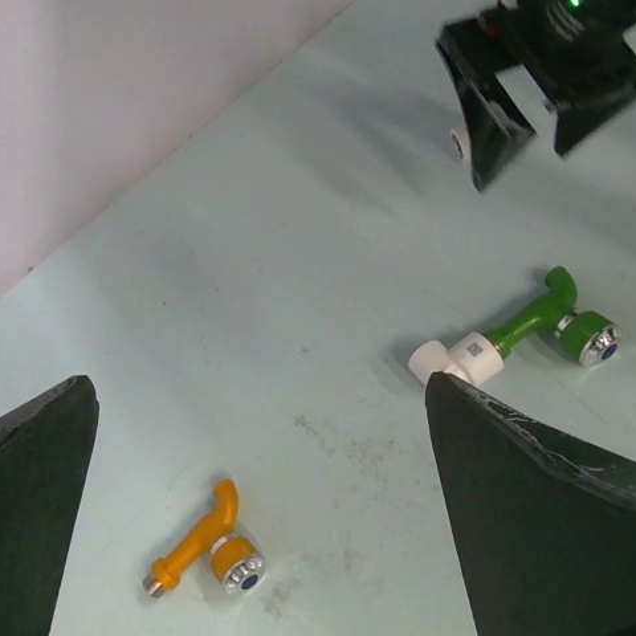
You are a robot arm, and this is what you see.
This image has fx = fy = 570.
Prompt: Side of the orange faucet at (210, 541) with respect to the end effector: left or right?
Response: Left

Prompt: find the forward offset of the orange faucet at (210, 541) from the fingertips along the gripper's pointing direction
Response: 7.5 centimetres

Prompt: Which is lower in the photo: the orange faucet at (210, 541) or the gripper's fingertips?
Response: The orange faucet at (210, 541)

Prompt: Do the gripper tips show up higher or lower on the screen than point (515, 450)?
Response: Higher

